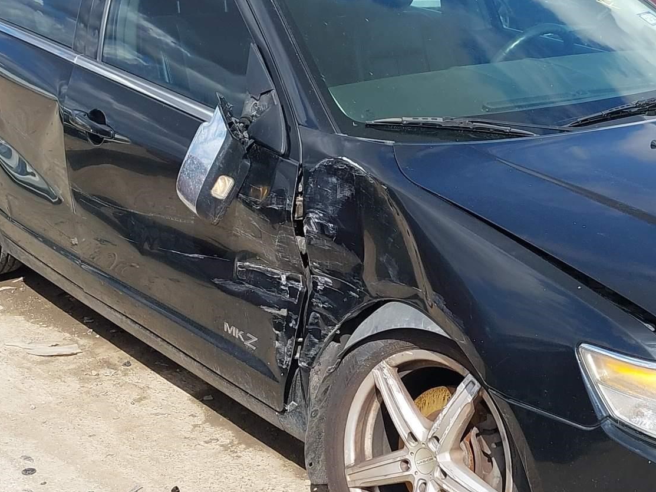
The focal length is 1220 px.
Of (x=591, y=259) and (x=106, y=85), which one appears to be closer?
(x=591, y=259)

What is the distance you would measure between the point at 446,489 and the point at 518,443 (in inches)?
14.4

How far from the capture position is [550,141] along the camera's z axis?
3173 millimetres

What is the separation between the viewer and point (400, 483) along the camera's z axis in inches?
121

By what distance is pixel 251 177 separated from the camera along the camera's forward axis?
10.9 feet

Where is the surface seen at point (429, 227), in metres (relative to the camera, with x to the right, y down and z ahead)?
(0.24, -0.04, 2.81)

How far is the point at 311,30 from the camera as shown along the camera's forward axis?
340 cm

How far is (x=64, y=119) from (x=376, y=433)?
169 centimetres

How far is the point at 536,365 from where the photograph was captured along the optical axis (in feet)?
8.22

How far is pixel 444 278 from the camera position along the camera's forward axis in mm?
2735

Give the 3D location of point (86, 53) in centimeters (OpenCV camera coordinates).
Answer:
(-80, -64, 413)

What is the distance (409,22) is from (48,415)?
1816 millimetres

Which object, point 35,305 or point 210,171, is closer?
point 210,171

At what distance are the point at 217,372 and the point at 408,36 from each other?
3.71 ft

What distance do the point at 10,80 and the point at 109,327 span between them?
3.49 feet

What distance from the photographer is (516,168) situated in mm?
2986

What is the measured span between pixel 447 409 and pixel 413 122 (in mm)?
794

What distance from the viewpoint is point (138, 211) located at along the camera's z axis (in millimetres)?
3802

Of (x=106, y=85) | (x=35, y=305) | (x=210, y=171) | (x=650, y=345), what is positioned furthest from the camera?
(x=35, y=305)

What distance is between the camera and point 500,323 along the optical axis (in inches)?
102

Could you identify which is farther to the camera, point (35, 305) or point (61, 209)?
point (35, 305)

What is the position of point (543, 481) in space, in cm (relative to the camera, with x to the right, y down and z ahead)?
(45, 49, 252)

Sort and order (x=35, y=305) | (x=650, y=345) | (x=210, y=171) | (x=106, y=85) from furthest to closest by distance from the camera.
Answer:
1. (x=35, y=305)
2. (x=106, y=85)
3. (x=210, y=171)
4. (x=650, y=345)
